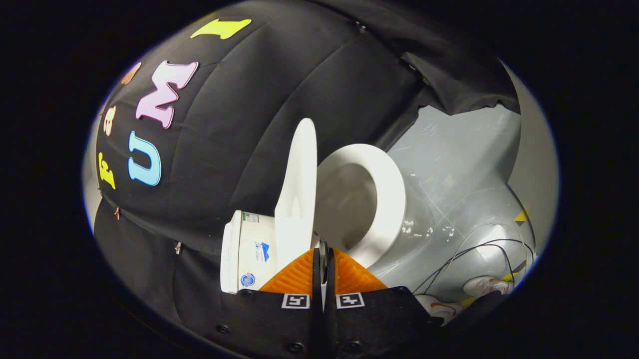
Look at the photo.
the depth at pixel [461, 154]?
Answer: 0.542 m.
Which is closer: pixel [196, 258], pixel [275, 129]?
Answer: Pixel [275, 129].
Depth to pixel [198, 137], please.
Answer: 0.514 m.
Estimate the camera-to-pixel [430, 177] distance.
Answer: 0.642 m.
